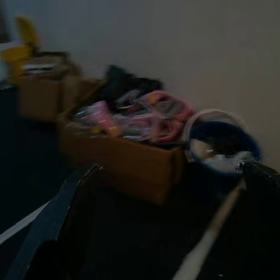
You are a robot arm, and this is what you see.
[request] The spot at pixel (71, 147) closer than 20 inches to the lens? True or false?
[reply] false
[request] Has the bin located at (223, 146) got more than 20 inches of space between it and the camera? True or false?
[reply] true
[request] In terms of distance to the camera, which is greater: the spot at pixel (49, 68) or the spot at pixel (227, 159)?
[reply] It would be the spot at pixel (49, 68).
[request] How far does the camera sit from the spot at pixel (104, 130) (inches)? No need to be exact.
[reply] Looks like 35 inches.
